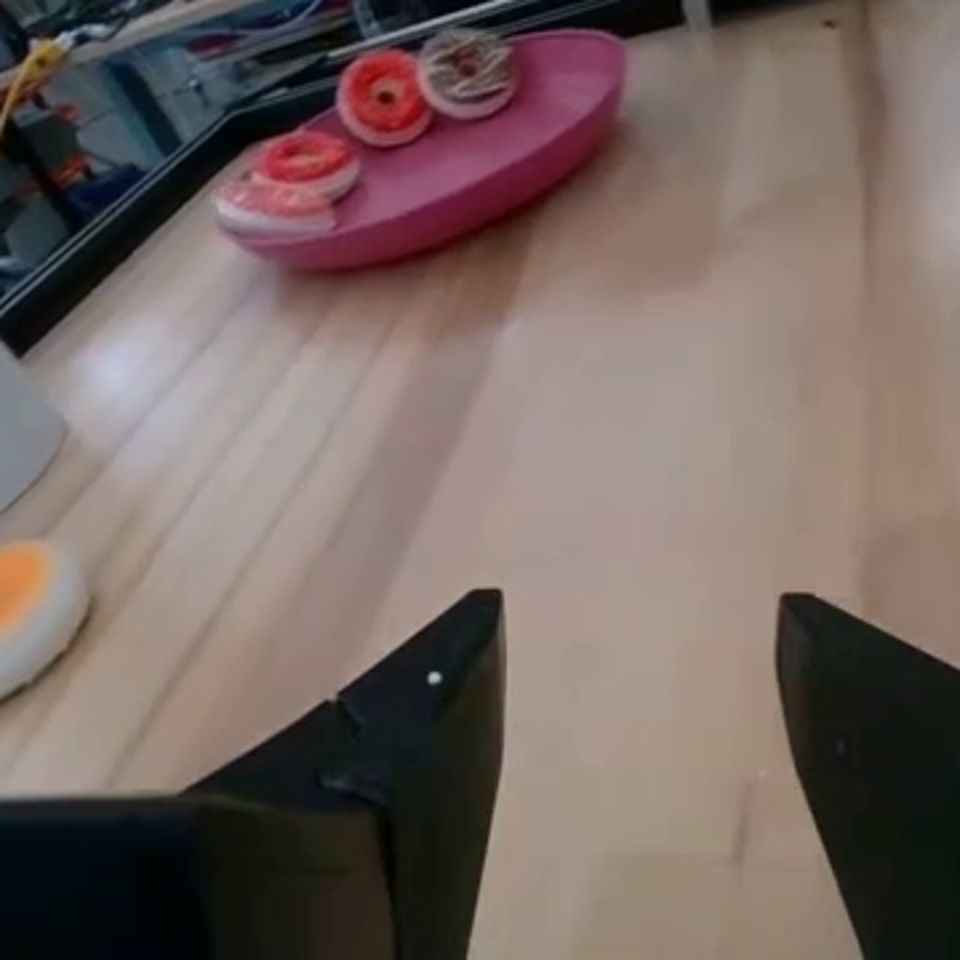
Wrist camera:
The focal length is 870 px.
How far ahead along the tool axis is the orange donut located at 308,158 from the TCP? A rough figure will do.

0.35m

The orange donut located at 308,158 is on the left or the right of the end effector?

left

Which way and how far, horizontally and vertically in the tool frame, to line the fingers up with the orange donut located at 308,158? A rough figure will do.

left 0.14m and up 0.06m

